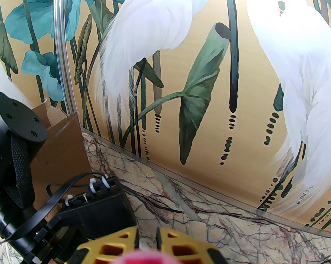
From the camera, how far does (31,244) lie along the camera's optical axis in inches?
3.67

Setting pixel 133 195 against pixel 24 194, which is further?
pixel 133 195

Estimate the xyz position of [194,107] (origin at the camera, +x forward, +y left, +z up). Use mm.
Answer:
(369, -99, 57)

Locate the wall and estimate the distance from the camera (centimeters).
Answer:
[93,103], 59.8 centimeters

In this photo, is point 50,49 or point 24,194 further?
point 50,49

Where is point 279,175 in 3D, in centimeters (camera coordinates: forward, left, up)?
(29.6, -29.6, -9.5)

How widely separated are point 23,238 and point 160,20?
420mm

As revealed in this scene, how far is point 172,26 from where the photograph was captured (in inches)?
11.98

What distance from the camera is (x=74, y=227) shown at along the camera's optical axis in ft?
0.511

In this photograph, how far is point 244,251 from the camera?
0.857ft

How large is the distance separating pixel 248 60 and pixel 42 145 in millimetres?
327

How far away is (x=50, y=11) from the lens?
44.0cm

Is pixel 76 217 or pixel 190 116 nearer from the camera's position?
pixel 76 217

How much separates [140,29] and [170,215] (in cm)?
44.1

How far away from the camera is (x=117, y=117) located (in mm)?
549

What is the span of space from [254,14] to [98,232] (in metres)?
0.370

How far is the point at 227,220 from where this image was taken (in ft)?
1.117

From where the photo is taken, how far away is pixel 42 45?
0.490 m
